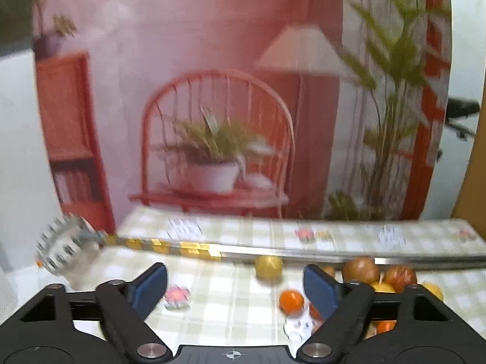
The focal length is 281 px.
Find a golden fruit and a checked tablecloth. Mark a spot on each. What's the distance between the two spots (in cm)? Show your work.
Golden fruit: at (268, 267), depth ≈ 43.0 cm
Checked tablecloth: at (224, 308), depth ≈ 39.5 cm
Gap in the image plane ≈ 8.7 cm
Depth gap = 43.0 − 39.5 = 3.5 cm
Total distance = √(gap in the image plane² + depth gap²) = √(8.7² + 3.5²) = 9.4 cm
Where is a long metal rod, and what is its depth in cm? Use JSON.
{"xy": [314, 256], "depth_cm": 46.0}
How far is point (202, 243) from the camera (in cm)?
49.4
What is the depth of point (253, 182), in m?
0.743
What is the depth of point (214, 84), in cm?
61.3
